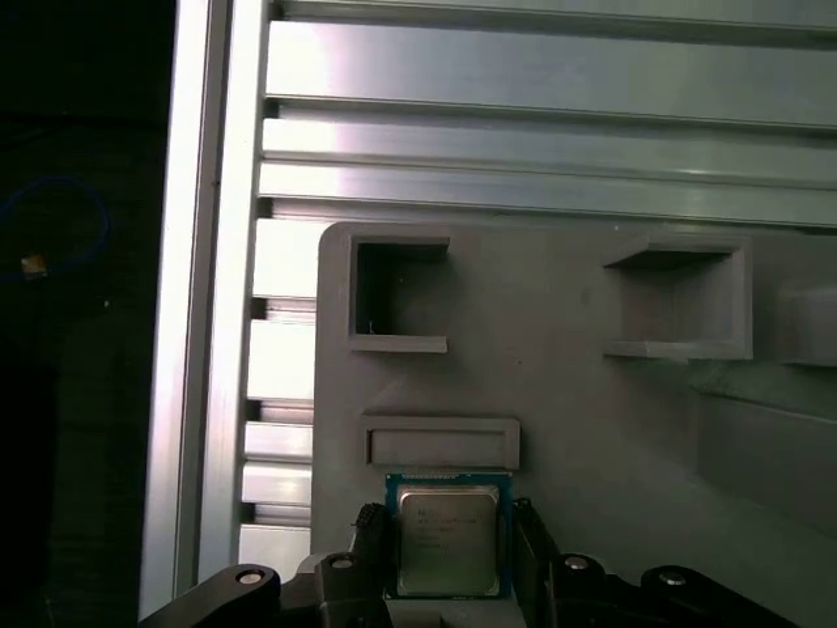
- Does the chip seen at [451, 529] have a width larger than 10 millimetres?
- yep
